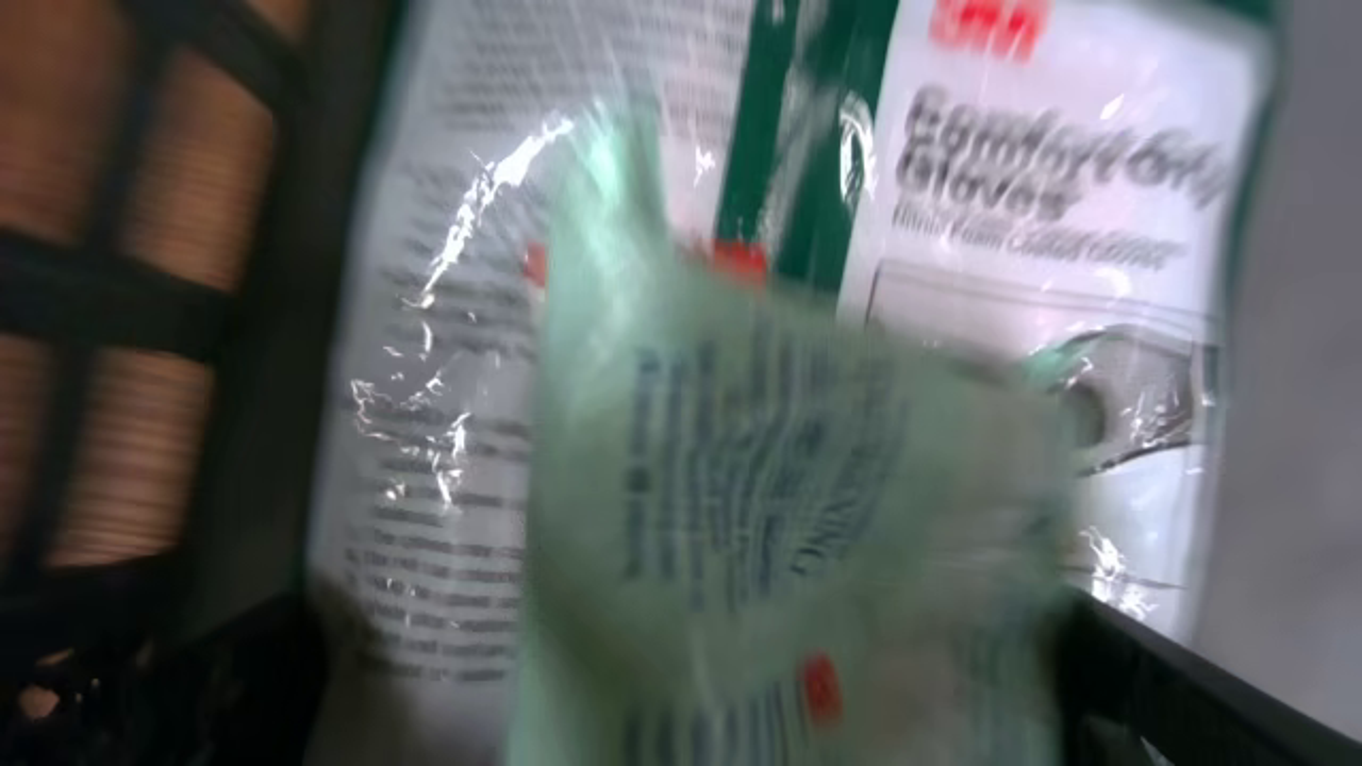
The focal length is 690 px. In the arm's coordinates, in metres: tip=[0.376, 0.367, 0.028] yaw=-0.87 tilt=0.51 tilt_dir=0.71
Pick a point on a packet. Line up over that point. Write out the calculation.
Packet: at (801, 486)
Going straight down, the gripper lands at: (676, 628)
Offset right in the image ≈ 0.016 m
Offset up in the image ≈ 0.021 m
Image right, in the arm's axes = (cos(yaw), sin(yaw)) = (cos(-0.87), sin(-0.87)) = (0.645, -0.764)
Image up, in the arm's axes = (-sin(yaw), cos(yaw)) = (0.764, 0.645)
Move = offset right × image right + offset up × image up = 0.016 × (0.645, -0.764) + 0.021 × (0.764, 0.645) = (0.026, 0.001) m
New position = tip + move = (0.376, 0.367) + (0.026, 0.001) = (0.402, 0.368) m
Length of the move = √(0.026² + 0.001²) = 0.026 m
Lined up before moving (within 0.02 m)? 0.026 ≥ 0.02, so no
